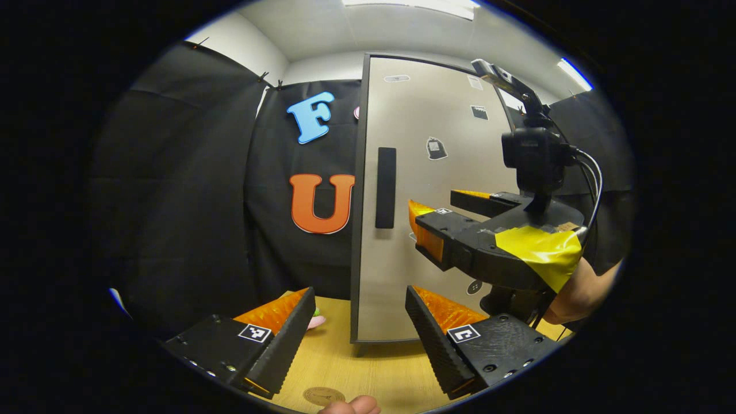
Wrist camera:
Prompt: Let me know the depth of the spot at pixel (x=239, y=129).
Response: approx. 65.6 cm

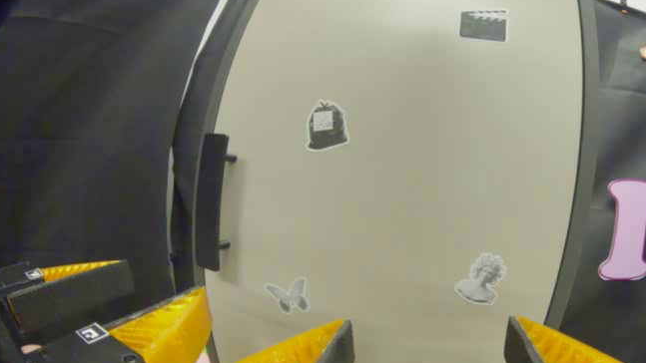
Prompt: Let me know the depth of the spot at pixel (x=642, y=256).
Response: approx. 43.6 cm

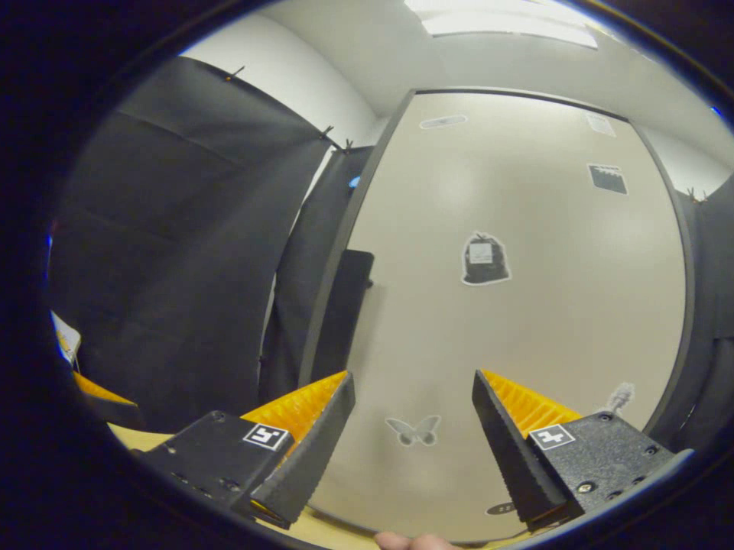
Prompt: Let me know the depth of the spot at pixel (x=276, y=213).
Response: approx. 81.3 cm

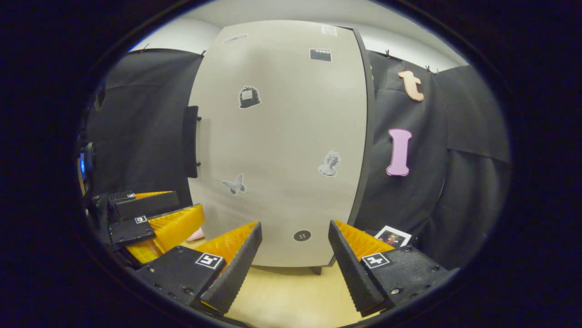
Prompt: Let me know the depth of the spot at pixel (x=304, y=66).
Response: approx. 16.9 cm

